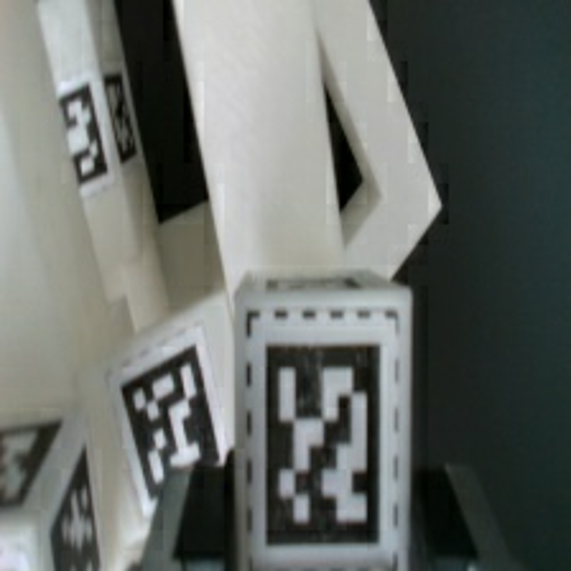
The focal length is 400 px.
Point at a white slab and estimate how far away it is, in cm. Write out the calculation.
Pixel: (253, 67)
Opposite edges: (203, 149), (323, 127)
Size in pixels = sqrt((323 - 203)^2 + (149 - 127)^2) = 122 px
True size ≈ 3.0 cm
Distance from the camera = focal length * true size / size in pixels = 400 * 3.0 / 122 = 9.8 cm
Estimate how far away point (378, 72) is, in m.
0.17
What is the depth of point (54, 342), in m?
0.10
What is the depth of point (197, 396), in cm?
10.6
